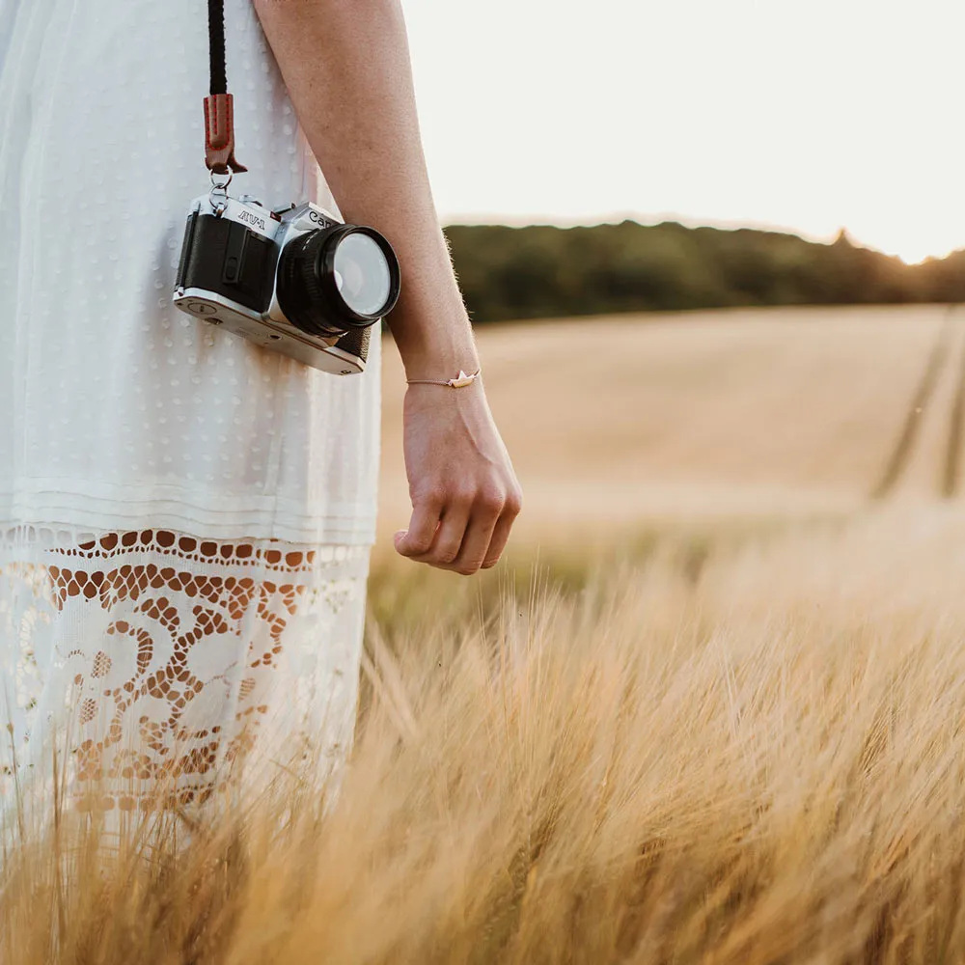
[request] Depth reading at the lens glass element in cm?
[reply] 93.8 cm
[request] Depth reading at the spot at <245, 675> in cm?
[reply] 104.8 cm
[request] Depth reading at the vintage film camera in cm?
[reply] 94.8 cm
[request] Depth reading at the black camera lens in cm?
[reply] 92.6 cm
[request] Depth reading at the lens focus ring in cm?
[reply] 94.5 cm
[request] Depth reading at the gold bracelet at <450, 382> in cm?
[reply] 97.8 cm
